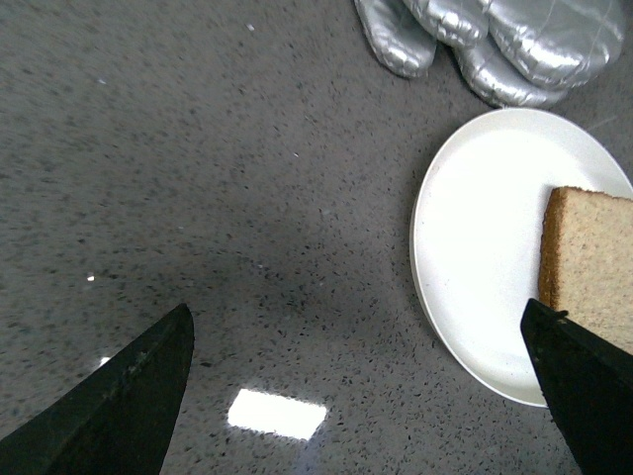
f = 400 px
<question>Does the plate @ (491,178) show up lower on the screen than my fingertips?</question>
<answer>no</answer>
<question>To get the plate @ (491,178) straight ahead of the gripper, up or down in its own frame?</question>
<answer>down</answer>
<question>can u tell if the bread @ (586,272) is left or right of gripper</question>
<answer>right</answer>
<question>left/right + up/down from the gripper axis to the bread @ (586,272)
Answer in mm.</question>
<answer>right: 163 mm, down: 75 mm</answer>
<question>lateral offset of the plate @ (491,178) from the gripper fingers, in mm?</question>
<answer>right: 107 mm</answer>
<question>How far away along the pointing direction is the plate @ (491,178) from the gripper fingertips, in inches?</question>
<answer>~6.7 in</answer>
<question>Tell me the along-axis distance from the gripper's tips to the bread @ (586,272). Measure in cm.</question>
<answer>~12.8 cm</answer>
